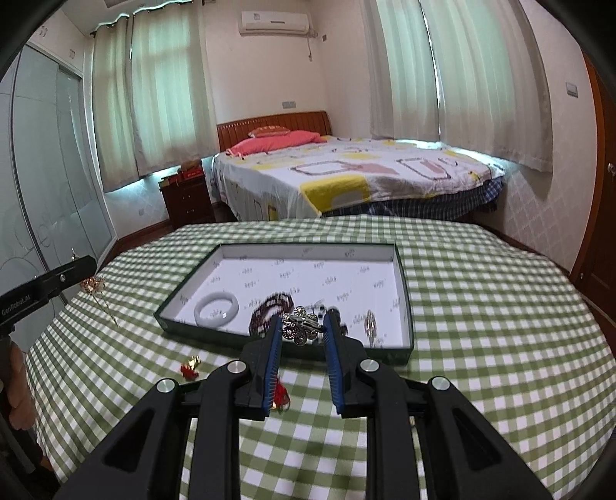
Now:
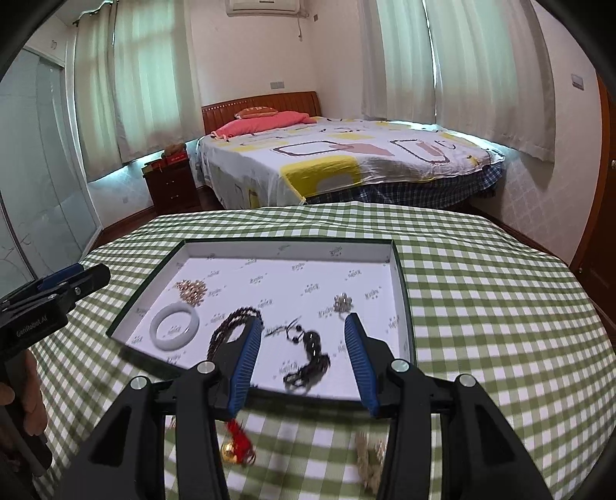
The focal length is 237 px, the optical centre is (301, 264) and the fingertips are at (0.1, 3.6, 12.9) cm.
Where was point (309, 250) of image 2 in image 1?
[327, 252]
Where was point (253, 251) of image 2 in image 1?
[281, 253]
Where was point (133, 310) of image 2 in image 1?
[177, 298]
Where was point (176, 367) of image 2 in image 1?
[224, 334]
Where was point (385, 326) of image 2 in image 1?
[390, 306]
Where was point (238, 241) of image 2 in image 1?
[268, 245]
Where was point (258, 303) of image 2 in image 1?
[288, 291]
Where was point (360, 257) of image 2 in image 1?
[369, 257]
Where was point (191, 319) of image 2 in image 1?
[231, 304]
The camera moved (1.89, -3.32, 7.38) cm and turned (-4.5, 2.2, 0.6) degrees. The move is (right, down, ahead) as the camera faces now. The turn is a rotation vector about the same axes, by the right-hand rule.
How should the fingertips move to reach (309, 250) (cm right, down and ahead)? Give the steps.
Match in image 1: (327, 252)
Lens distortion: small
With the camera's turn undone = (327, 252) rotated by (4.5, -2.2, -0.6) degrees = (318, 233)
Disparity in y = 233 − 250 = -17 px
Pixels from centre = 233 − 264 = -31 px
Depth = (focal length × move down − pixels from centre × move ahead) ÷ disparity = (237 × (-3.32) − (-31) × 7.38) ÷ (-17) = (-786.84 − (-228.78)) ÷ (-17) = -558.06 ÷ (-17) = 32.8 cm
Right of the camera = (x − centre x) × depth ÷ focal length = (309 − 301) × 32.8 ÷ 237 = 1.1 cm
Down from the camera = (y − centre y) × depth ÷ focal length = (250 − 264) × 32.8 ÷ 237 = -1.9 cm
From the fingertips = (right, down, depth) − fingertips = (1.1, -1.9, 32.8) − (0.1, 3.6, 12.9) = (1.0, -5.5, 19.9) cm
Would closing now pinch that exact spot? no
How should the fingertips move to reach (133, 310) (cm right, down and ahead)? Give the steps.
Match in image 1: (177, 298)
Lens distortion: too large to triangulate
Estimated depth ≈ 25.5 cm
Right of the camera ≈ -22.5 cm
Down from the camera ≈ 6.3 cm
From the fingertips = (right, down, depth) − fingertips = (-22.5, 6.3, 25.5) − (0.1, 3.6, 12.9) = (-22.6, 2.7, 12.6) cm
Would closing now pinch that exact spot? no
